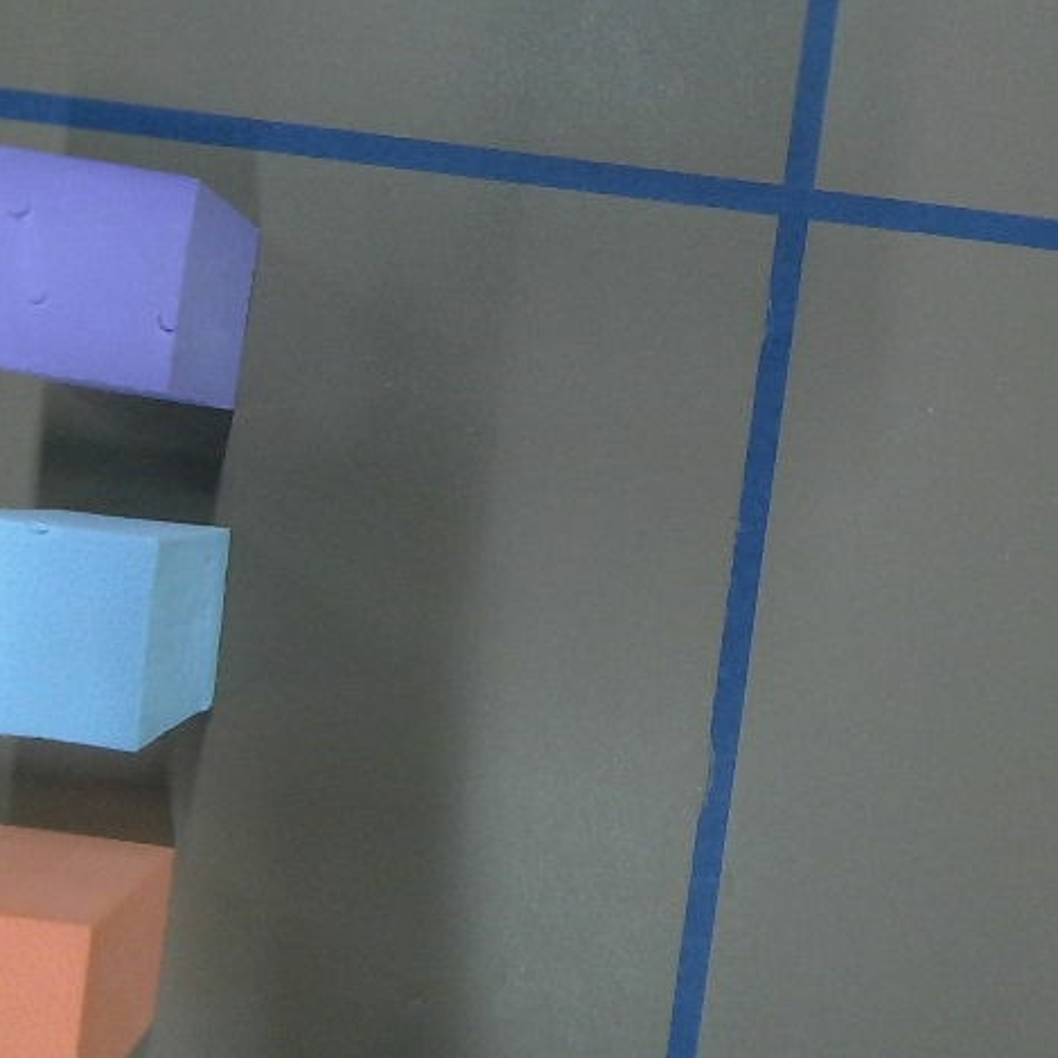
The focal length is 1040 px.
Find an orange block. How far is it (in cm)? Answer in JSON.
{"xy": [19, 950], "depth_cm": 27.8}
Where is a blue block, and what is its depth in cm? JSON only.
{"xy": [77, 635], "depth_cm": 28.0}
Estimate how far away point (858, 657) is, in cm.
35.0
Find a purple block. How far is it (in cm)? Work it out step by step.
Position in the image: (102, 274)
Opposite edges: (89, 384), (125, 168)
Apparent size = √((125 - 89)² + (384 - 168)²) = 219 px
True size ≈ 5.9 cm
Distance = focal length · true size / apparent size = 1040 · 5.9 / 219 = 28.0 cm
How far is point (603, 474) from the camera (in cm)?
34.8
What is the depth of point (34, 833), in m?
0.34
